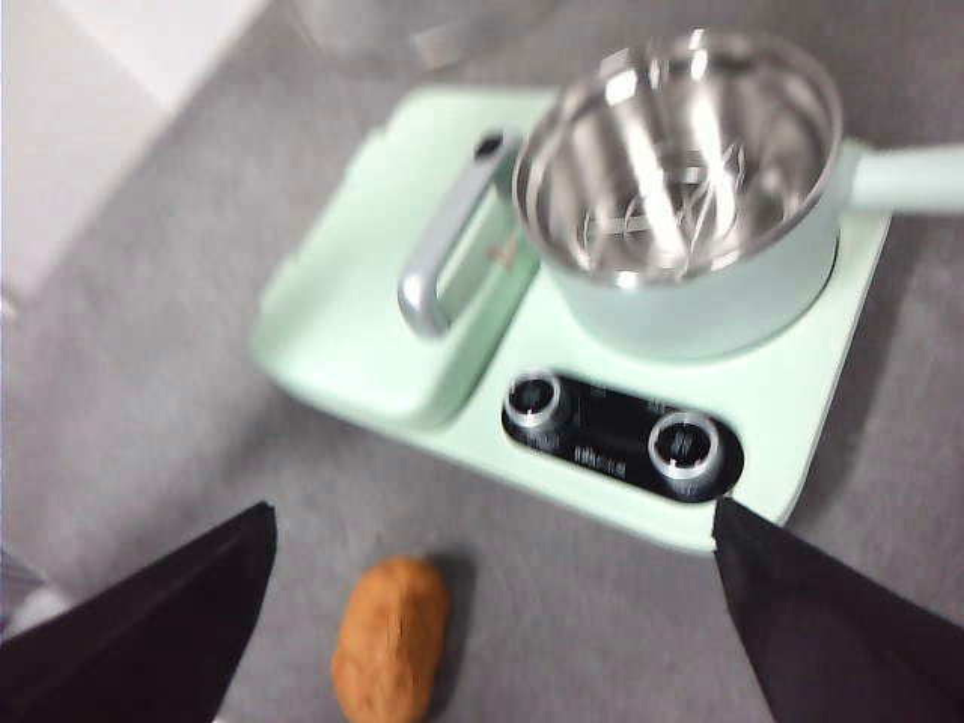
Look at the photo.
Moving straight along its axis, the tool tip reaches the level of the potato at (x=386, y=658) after 0.176 metres.
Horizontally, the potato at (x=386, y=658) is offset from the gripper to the left.
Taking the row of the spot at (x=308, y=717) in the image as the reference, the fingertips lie above it.
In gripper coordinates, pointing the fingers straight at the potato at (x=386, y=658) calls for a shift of 0.058 metres to the left and 0.207 metres down.
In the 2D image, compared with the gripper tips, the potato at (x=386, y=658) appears lower.
